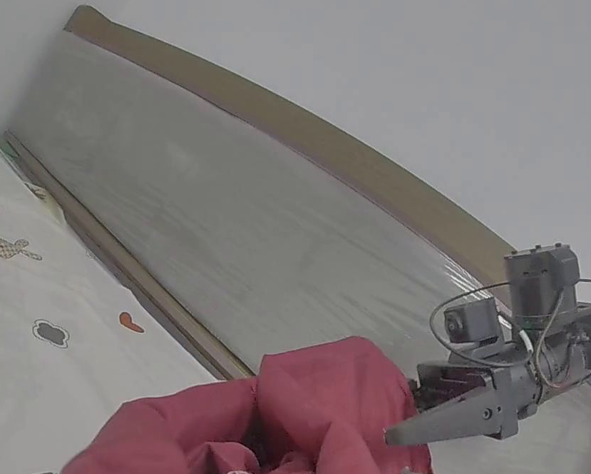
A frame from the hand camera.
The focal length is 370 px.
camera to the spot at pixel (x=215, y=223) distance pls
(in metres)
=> Roughly 0.560 m.
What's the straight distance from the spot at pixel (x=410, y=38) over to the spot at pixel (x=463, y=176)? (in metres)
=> Roughly 0.285 m in a straight line.
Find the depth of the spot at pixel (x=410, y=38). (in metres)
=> The spot at pixel (x=410, y=38) sits about 0.678 m away.
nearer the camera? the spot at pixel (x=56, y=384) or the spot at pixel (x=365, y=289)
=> The spot at pixel (x=56, y=384) is closer.
